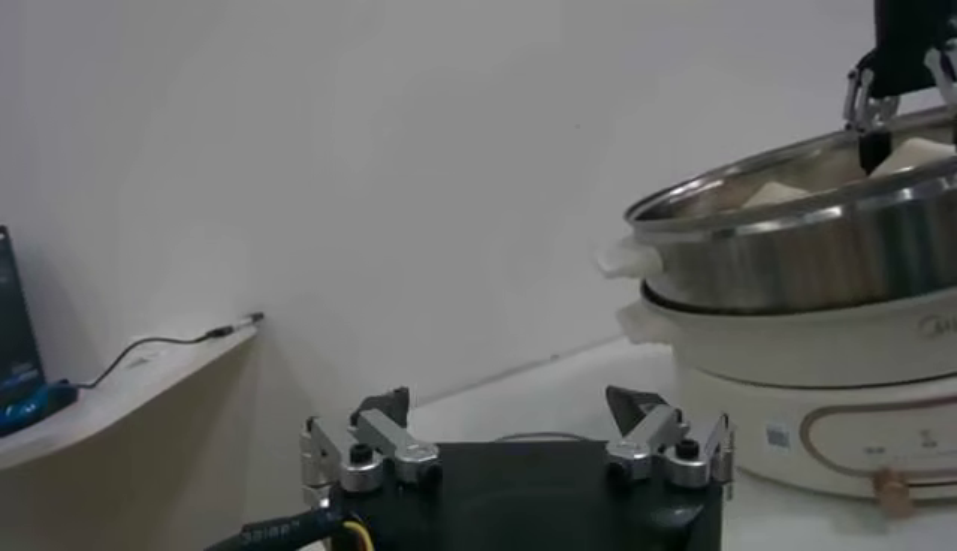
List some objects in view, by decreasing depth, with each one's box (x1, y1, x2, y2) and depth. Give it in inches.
black monitor: [0, 226, 45, 407]; 27.8 in
white electric cooker: [619, 289, 957, 502]; 11.6 in
stainless steel steamer pot: [598, 109, 957, 314]; 10.7 in

